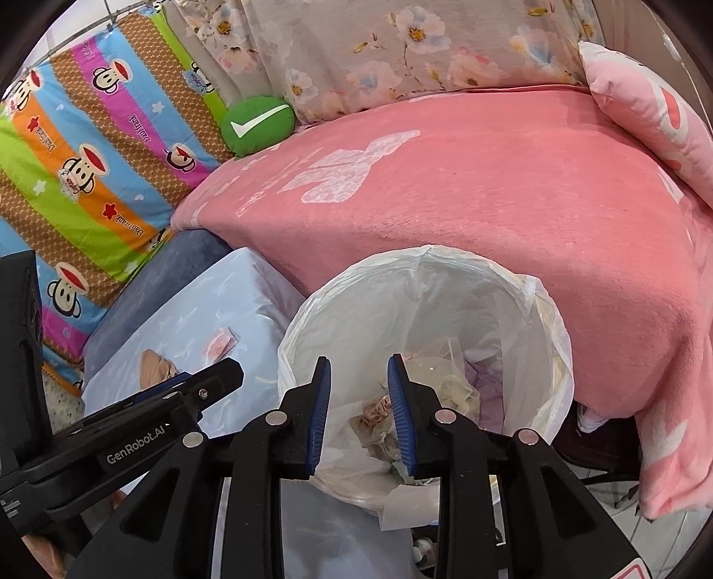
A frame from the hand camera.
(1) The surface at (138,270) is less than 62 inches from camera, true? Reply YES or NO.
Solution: YES
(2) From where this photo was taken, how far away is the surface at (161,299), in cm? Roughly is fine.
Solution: 68
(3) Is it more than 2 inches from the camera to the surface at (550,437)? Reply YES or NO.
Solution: YES
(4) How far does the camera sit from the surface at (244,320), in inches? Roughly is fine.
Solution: 14
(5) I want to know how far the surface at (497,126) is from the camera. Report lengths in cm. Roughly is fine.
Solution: 38
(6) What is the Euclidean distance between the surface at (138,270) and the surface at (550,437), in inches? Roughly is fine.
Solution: 51
